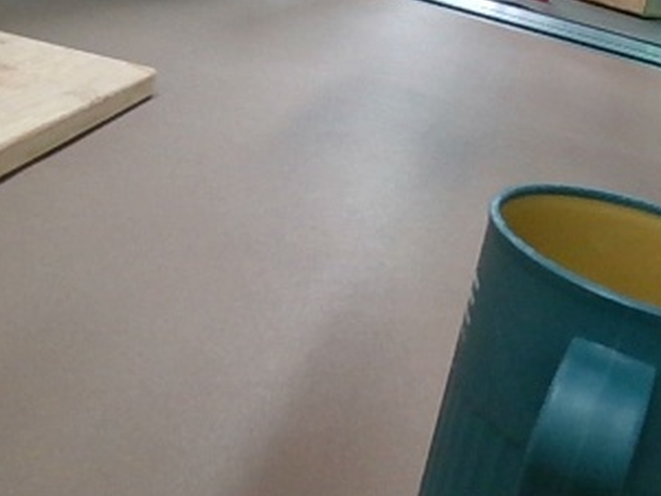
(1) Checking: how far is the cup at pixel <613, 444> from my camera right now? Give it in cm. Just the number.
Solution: 14.6
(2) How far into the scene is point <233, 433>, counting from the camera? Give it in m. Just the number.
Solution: 0.261
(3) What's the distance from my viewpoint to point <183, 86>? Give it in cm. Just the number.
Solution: 62.6
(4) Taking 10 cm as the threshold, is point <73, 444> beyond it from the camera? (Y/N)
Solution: Y.
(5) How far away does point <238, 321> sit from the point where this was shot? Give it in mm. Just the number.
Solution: 323
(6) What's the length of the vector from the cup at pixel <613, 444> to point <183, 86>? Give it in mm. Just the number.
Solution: 526
